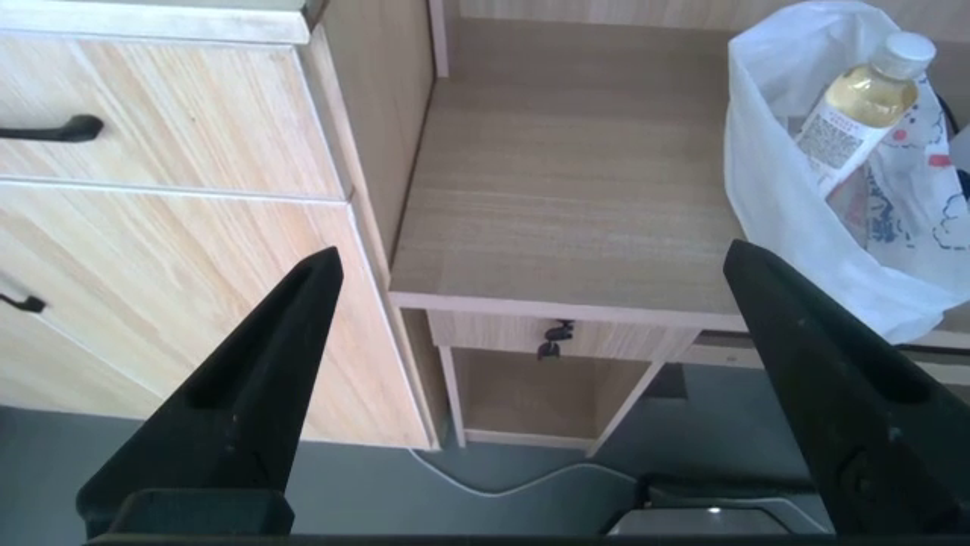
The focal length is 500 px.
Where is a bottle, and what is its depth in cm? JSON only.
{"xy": [870, 96], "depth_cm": 39.6}
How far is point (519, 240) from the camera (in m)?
0.480
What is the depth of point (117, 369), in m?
0.744
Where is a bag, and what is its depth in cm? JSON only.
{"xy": [820, 37], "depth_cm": 50.3}
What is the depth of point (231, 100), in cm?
29.4
